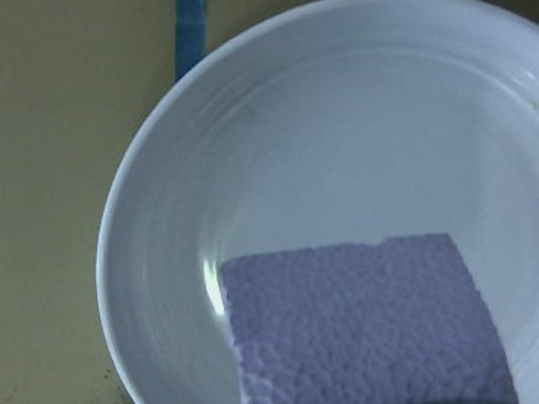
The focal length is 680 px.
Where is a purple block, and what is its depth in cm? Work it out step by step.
Location: (351, 331)
Opposite edges: (237, 353), (489, 315)
Apparent span = sqrt((489 - 237)^2 + (353 - 315)^2) = 255 px
Physical span: about 5.4 cm
Depth = focal length * physical span / apparent span = 680 * 5.4 / 255 = 14.4 cm
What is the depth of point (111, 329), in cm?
23.4
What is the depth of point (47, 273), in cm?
25.5
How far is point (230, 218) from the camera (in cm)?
25.0
